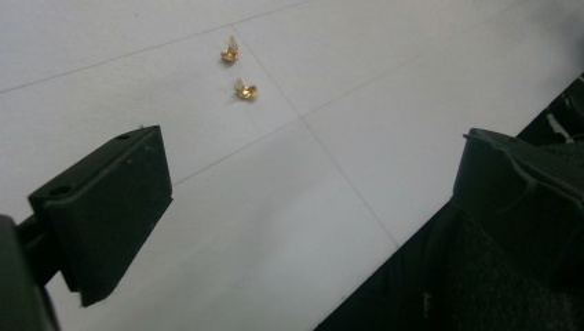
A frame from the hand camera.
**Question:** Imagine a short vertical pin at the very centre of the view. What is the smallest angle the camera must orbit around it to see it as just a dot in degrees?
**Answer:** 28 degrees

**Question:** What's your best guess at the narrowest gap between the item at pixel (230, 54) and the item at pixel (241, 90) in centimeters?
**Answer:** 1.5cm

